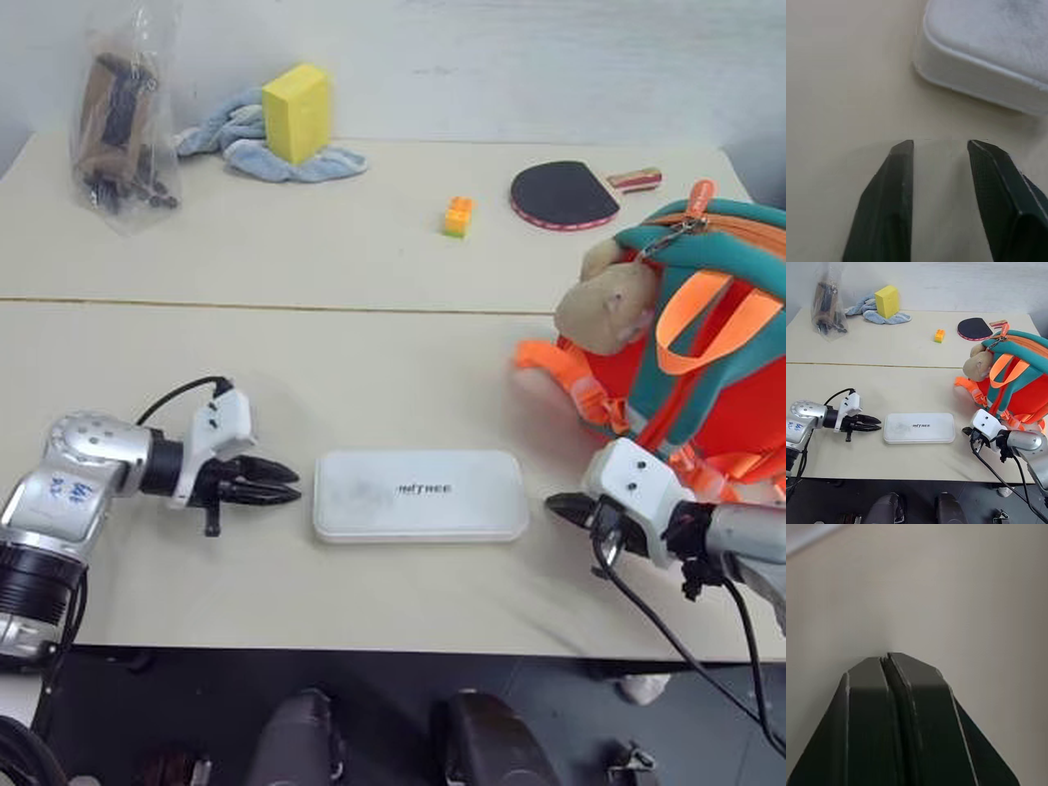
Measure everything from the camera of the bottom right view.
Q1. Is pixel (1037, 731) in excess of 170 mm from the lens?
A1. No.

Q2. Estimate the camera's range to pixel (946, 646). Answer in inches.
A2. 4.2 in.

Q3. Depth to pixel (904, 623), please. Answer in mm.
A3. 106 mm.

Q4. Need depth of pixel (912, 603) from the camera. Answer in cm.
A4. 10.8 cm.

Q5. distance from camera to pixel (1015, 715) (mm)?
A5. 105 mm.

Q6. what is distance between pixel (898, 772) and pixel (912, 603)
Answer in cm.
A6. 5.3 cm.

